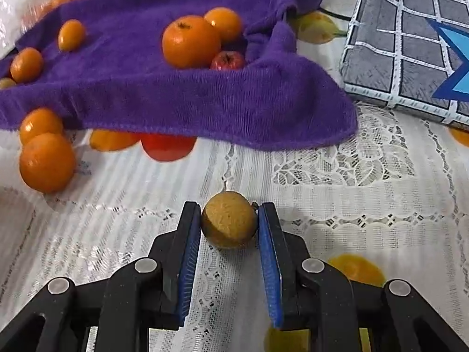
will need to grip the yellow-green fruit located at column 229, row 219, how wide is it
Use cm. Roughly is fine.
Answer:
about 2 cm
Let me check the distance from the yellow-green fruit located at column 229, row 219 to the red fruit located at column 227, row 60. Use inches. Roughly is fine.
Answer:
about 4 in
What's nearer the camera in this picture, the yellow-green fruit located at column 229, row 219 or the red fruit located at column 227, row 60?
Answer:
the yellow-green fruit
